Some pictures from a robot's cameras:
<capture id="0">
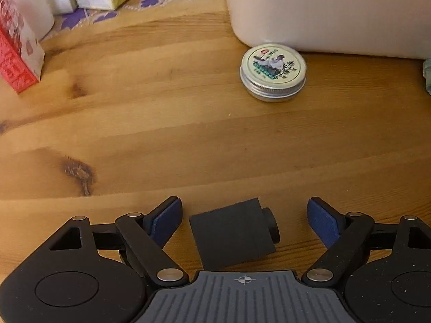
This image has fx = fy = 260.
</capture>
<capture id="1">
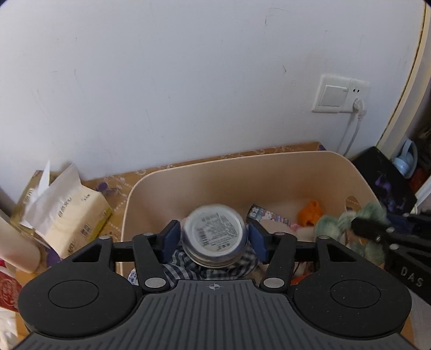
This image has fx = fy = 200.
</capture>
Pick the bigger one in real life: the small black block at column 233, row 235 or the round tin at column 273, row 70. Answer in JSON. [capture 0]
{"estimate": "round tin"}
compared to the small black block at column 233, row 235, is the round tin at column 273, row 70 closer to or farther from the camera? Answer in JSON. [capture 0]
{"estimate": "farther"}
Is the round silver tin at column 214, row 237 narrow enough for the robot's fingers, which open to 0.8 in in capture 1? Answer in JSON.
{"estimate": false}
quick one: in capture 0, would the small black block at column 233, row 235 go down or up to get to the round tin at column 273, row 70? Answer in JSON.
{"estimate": "up"}
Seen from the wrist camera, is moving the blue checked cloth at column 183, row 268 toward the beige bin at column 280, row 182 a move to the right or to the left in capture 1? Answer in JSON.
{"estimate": "right"}
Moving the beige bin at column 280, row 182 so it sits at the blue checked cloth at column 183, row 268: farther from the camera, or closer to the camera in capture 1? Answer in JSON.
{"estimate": "closer"}
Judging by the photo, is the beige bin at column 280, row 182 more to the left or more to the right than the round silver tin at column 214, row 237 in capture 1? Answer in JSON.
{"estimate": "right"}
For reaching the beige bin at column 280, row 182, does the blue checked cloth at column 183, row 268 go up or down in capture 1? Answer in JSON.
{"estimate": "up"}
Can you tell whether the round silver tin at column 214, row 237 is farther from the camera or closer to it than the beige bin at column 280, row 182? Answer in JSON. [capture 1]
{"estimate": "closer"}
